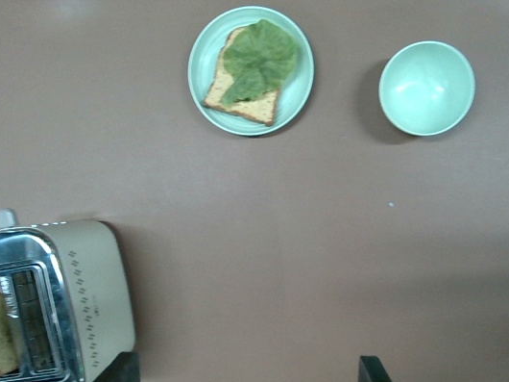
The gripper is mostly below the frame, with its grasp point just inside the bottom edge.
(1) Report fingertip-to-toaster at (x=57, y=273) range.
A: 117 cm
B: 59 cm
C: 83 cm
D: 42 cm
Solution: D
